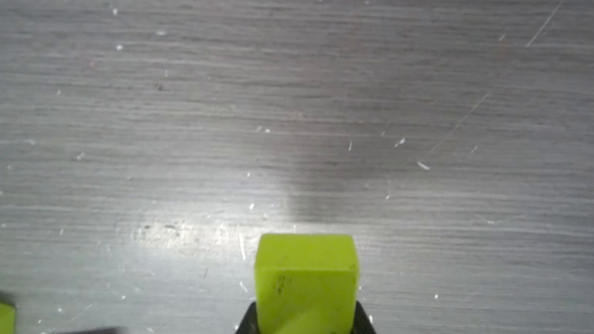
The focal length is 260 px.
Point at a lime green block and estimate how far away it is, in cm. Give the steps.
Position in the image: (307, 268)
Edge pixels: (257, 314), (353, 314)
Span in the image = 353 - 257 = 96 px
Physical span ≈ 3.0 cm
Depth = focal length · physical span / span in the image = 260 · 3.0 / 96 = 8.1 cm
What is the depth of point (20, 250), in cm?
15.0
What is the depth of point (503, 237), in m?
0.14
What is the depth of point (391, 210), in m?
0.14
